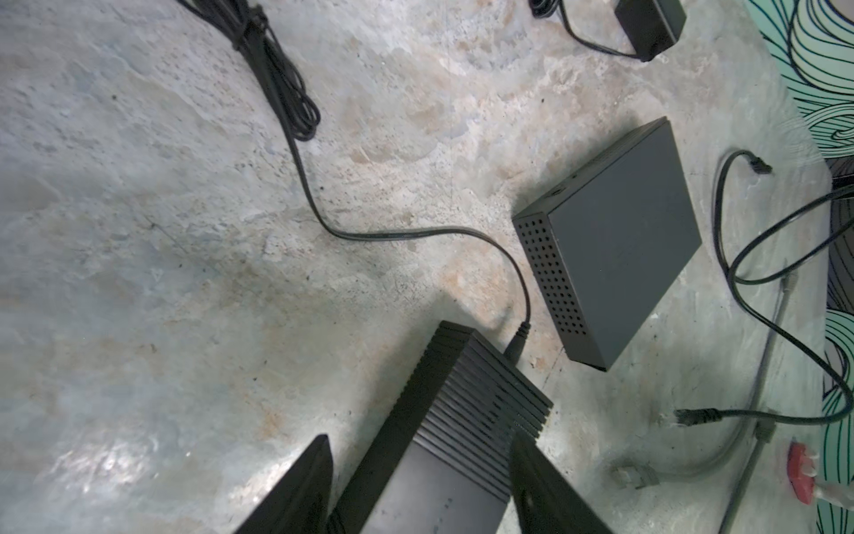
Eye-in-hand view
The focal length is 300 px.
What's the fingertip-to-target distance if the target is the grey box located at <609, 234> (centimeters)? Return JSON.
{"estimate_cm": 16.7}
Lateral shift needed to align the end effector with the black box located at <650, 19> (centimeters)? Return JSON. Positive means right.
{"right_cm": 18.2}
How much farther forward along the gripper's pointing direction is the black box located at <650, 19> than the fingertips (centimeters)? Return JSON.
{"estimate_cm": 22.7}
